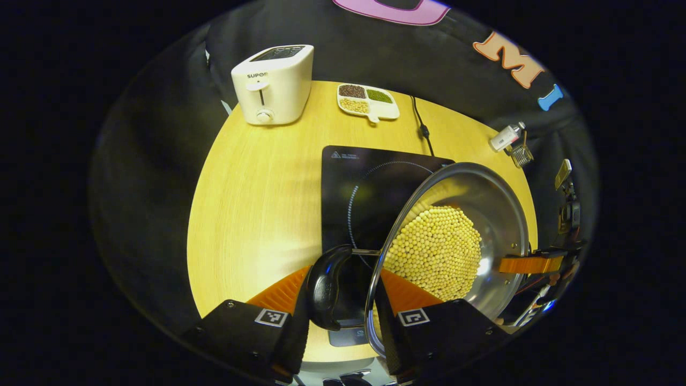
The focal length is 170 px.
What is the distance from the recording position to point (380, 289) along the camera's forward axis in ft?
0.337

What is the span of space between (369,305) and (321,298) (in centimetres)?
3.5

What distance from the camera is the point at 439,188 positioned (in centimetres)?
17.0

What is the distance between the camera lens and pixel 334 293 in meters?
0.105

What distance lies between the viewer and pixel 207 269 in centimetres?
18.2

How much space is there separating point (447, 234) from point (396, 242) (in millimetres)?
78

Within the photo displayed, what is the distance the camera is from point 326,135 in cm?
31.3

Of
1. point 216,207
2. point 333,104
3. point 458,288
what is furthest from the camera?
point 333,104

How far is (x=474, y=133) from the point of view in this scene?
439 millimetres

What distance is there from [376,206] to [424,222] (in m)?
0.070

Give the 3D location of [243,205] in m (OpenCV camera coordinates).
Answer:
(-0.154, 0.015, 0.235)

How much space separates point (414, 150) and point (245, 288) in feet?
1.399

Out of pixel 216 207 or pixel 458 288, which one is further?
pixel 216 207

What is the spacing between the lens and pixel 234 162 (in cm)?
25.7

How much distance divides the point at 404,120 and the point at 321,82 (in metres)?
0.265

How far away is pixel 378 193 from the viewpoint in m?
0.237

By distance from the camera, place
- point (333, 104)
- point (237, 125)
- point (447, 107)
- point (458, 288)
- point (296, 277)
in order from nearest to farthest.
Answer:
point (296, 277) < point (458, 288) < point (237, 125) < point (333, 104) < point (447, 107)

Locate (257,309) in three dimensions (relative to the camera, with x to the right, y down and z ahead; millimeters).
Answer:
(-45, 67, 64)

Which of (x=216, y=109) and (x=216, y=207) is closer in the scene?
(x=216, y=207)

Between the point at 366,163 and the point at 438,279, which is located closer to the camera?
the point at 438,279

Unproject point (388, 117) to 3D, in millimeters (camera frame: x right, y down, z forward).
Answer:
(105, -212, 351)

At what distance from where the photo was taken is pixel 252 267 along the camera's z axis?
7.95 inches

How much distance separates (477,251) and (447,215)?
8.8 cm
